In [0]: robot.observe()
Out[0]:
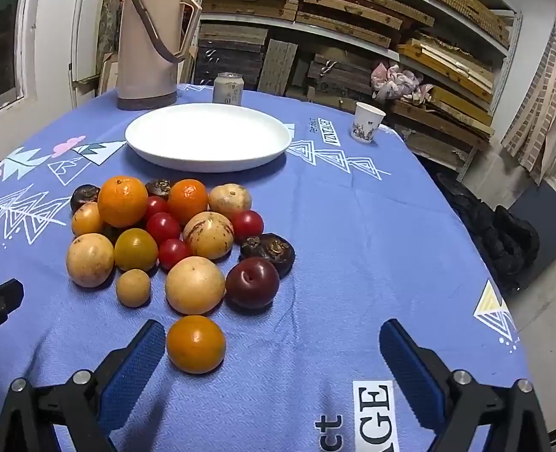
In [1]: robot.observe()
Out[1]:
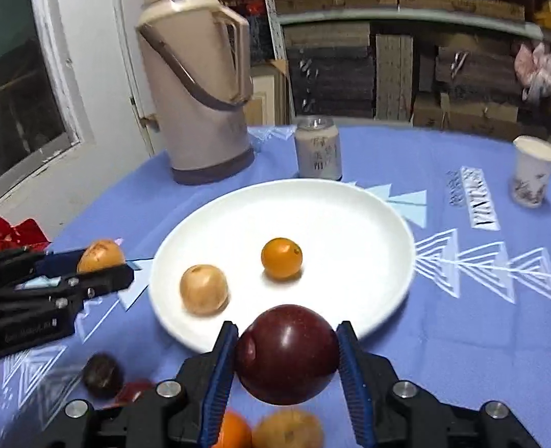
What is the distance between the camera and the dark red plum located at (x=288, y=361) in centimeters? 9.9cm
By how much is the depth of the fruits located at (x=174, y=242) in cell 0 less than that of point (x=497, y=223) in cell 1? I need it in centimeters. 12.1cm
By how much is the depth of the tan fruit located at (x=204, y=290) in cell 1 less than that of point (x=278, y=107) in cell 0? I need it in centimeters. 37.4cm
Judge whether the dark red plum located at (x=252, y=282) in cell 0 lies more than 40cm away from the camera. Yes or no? No
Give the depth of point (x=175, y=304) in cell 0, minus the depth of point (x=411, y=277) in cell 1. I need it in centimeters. -6.3cm
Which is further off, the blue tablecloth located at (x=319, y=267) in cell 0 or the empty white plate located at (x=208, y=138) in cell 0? The empty white plate
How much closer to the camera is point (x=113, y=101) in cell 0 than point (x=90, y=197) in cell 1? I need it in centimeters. 75.9cm
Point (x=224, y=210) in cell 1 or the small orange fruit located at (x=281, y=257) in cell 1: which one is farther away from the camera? Point (x=224, y=210) in cell 1
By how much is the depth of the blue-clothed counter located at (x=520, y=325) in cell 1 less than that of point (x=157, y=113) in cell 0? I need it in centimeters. 19.7cm
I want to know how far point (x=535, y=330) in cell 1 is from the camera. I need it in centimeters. 19.3cm
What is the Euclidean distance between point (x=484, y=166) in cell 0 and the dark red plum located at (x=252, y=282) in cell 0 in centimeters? 184.7cm
